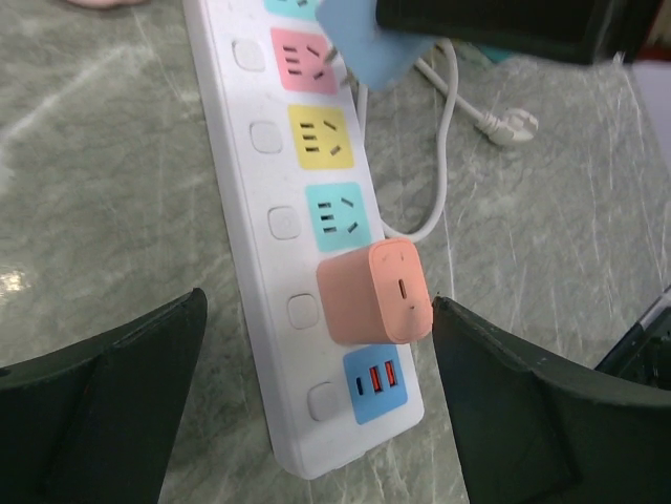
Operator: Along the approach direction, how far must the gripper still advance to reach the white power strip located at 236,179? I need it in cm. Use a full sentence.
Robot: For the fingertips to be even with the white power strip located at 236,179, the arm must advance 6.3 cm.
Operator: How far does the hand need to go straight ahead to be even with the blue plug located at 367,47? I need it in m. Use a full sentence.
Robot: The forward offset of the blue plug located at 367,47 from the gripper's fingertips along the tool axis is 0.079 m.
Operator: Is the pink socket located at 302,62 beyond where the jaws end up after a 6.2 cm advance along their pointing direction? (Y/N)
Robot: Y.
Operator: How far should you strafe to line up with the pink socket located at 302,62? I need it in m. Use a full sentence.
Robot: The lateral offset of the pink socket located at 302,62 from the gripper fingertips is 0.012 m left.
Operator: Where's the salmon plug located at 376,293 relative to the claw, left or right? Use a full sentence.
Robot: In the photo, the salmon plug located at 376,293 is found to the right of the gripper.
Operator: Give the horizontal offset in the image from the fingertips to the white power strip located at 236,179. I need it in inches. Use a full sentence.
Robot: The sideways correction needed to align the end effector with the white power strip located at 236,179 is 1.5 in left.
